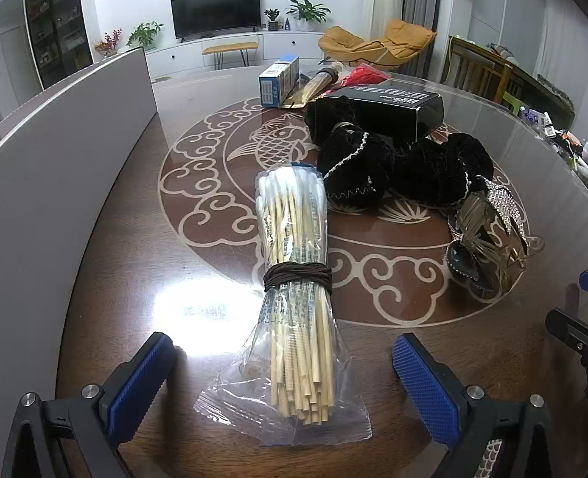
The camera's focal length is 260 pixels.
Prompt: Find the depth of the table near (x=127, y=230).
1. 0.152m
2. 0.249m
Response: 1.

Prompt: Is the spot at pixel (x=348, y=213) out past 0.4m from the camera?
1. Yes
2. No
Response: 2.

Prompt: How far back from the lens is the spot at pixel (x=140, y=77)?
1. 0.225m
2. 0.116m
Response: 1.

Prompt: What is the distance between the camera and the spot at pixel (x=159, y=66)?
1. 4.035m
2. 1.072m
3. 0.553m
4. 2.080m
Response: 4.

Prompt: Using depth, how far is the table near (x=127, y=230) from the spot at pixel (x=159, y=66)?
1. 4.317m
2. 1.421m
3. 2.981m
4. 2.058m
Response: 3.

